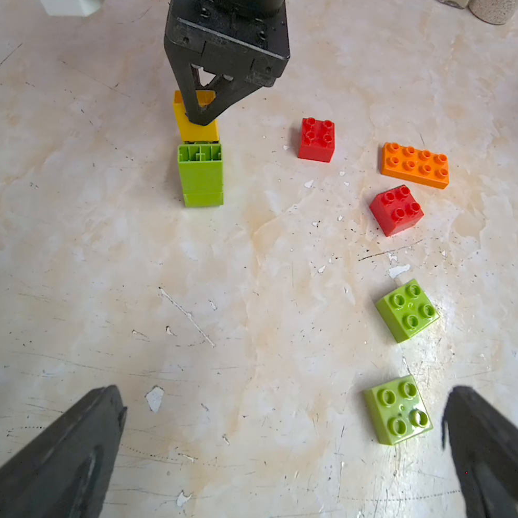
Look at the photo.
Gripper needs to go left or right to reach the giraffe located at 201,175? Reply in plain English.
Left!

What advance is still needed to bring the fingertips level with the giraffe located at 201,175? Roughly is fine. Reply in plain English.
181mm along the approach axis.

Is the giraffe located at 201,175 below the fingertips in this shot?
No.

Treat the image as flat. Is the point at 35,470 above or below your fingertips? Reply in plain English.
In the image, the point at 35,470 is below the fingertips.

